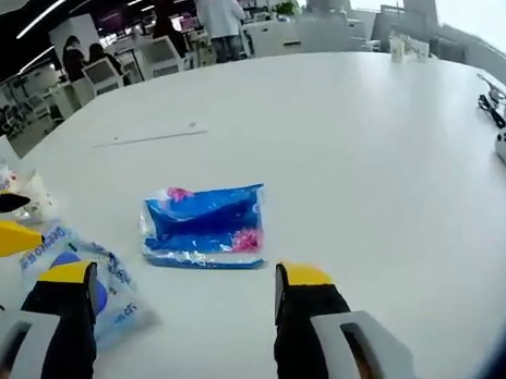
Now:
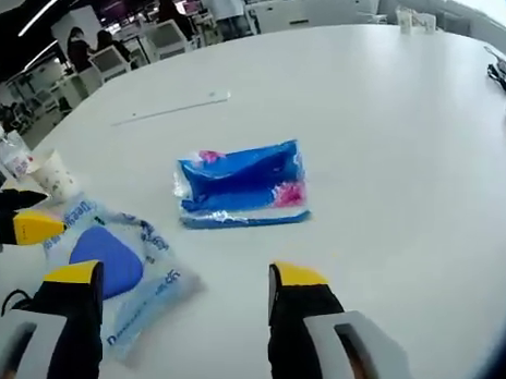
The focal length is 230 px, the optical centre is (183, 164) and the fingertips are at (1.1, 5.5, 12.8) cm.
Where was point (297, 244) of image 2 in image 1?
[248, 289]
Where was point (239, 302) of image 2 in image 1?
[192, 335]
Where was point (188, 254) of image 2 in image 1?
[148, 289]
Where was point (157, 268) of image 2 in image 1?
[118, 299]
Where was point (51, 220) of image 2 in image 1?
[26, 231]
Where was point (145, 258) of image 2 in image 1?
[109, 289]
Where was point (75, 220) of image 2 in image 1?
[51, 244]
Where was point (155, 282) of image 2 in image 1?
[115, 312]
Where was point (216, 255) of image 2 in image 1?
[172, 293]
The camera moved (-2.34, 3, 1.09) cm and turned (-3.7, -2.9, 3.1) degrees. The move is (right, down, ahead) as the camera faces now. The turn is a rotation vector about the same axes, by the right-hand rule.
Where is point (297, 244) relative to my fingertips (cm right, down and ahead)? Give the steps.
In image 1: (248, 289)
Lens distortion: too large to triangulate
Estimated depth ≈ 17.0 cm
Right of the camera ≈ 9.6 cm
Down from the camera ≈ 6.8 cm
From the fingertips = (right, down, depth) - fingertips = (9.6, 6.8, 17.0) - (1.1, 5.5, 12.8) = (8.5, 1.3, 4.2) cm
Between the fingers? no
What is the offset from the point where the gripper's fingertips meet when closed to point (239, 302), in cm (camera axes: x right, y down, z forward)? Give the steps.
In image 1: (192, 335)
Lens distortion: too large to triangulate
Estimated depth ≈ 15.2 cm
Right of the camera ≈ 4.3 cm
Down from the camera ≈ 10.8 cm
From the fingertips = (right, down, depth) - fingertips = (4.3, 10.8, 15.2) - (1.1, 5.5, 12.8) = (3.2, 5.3, 2.4) cm
Between the fingers? no
